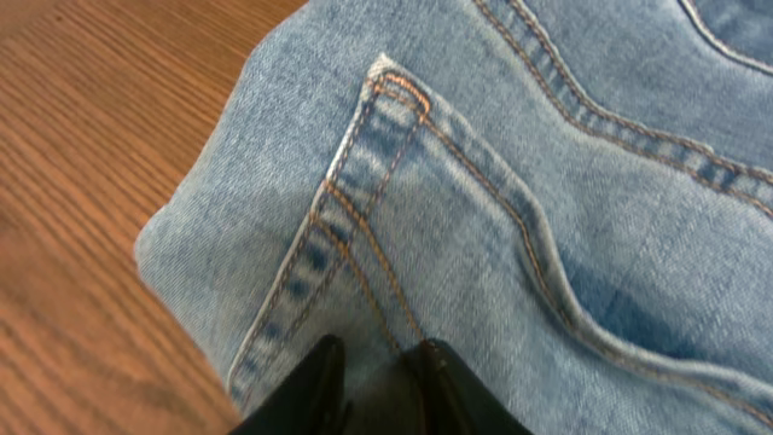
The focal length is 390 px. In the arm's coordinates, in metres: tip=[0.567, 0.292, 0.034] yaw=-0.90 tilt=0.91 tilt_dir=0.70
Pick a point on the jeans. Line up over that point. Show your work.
Jeans: pixel (460, 186)
Spot straight below the gripper: (387, 367)
Gap right in the picture ≈ 0.024 m
Gap up in the picture ≈ 0.056 m
Picture right, in the arm's axes = (cos(yaw), sin(yaw)) = (cos(-0.90), sin(-0.90)) = (0.622, -0.783)
Picture up, in the arm's axes = (-sin(yaw), cos(yaw)) = (0.783, 0.622)
Move = gap right × picture right + gap up × picture up = 0.024 × (0.622, -0.783) + 0.056 × (0.783, 0.622) = (0.059, 0.016) m
New position = tip + move = (0.567, 0.292) + (0.059, 0.016) = (0.626, 0.308) m
Length of the move = √(0.059² + 0.016²) = 0.061 m
Lined up already (within 0.02 m)? 0.061 ≥ 0.02, so no
